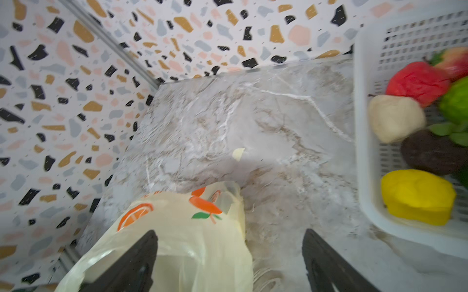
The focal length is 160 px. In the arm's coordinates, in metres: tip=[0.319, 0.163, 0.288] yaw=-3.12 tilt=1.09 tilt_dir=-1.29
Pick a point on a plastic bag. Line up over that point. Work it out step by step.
Plastic bag: pixel (197, 221)
Spot straight below the gripper: (294, 247)
Error right in the picture ≈ -0.093 m
Error up in the picture ≈ 0.026 m
Picture right, in the arm's axes = (cos(yaw), sin(yaw)) = (cos(-3.12), sin(-3.12)) = (-1.000, -0.022)
Picture up, in the arm's axes = (-sin(yaw), cos(yaw)) = (0.022, -1.000)
Move = error right × picture right + error up × picture up = -0.093 × (-1.000, -0.022) + 0.026 × (0.022, -1.000) = (0.094, -0.024) m
New position = tip + move = (0.319, 0.163) + (0.094, -0.024) = (0.413, 0.139) m
Length of the move = √(0.094² + (-0.024)²) = 0.097 m
Lined up before moving (within 0.02 m)? 0.097 ≥ 0.02, so no
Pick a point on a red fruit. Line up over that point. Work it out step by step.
Red fruit: pixel (421, 82)
Spot straight below the gripper: (294, 247)
Error right in the picture ≈ 0.248 m
Error up in the picture ≈ 0.206 m
Picture right, in the arm's axes = (cos(yaw), sin(yaw)) = (cos(-3.12), sin(-3.12)) = (-1.000, -0.022)
Picture up, in the arm's axes = (-sin(yaw), cos(yaw)) = (0.022, -1.000)
Move = error right × picture right + error up × picture up = 0.248 × (-1.000, -0.022) + 0.206 × (0.022, -1.000) = (-0.243, -0.211) m
New position = tip + move = (0.319, 0.163) + (-0.243, -0.211) = (0.076, -0.048) m
Length of the move = √((-0.243)² + (-0.211)²) = 0.322 m
Lined up before moving (within 0.02 m)? 0.322 ≥ 0.02, so no
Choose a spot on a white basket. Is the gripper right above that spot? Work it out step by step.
White basket: pixel (394, 43)
Spot straight below the gripper: (294, 247)
Error right in the picture ≈ 0.257 m
Error up in the picture ≈ 0.307 m
Picture right, in the arm's axes = (cos(yaw), sin(yaw)) = (cos(-3.12), sin(-3.12)) = (-1.000, -0.022)
Picture up, in the arm's axes = (-sin(yaw), cos(yaw)) = (0.022, -1.000)
Move = error right × picture right + error up × picture up = 0.257 × (-1.000, -0.022) + 0.307 × (0.022, -1.000) = (-0.250, -0.313) m
New position = tip + move = (0.319, 0.163) + (-0.250, -0.313) = (0.069, -0.150) m
Length of the move = √((-0.250)² + (-0.313)²) = 0.401 m
Lined up (within 0.02 m)? 0.401 ≥ 0.02, so no
